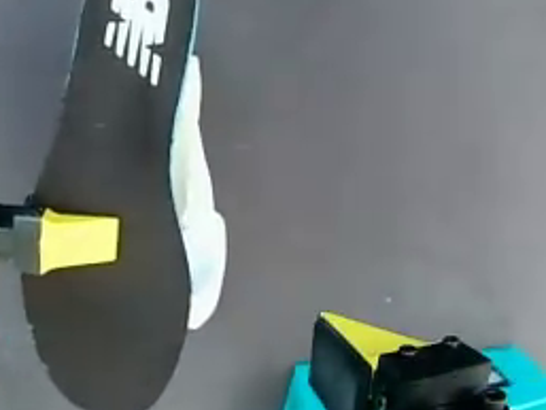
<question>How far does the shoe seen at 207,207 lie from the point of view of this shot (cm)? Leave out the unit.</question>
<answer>39.2</answer>
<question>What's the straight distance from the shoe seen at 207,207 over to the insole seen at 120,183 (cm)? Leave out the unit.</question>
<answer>18.8</answer>
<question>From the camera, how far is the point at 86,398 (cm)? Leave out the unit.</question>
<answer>22.1</answer>
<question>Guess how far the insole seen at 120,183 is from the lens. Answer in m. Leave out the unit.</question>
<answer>0.206</answer>
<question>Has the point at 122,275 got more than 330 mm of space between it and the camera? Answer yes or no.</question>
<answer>no</answer>
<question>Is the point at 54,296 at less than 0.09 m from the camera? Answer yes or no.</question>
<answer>no</answer>
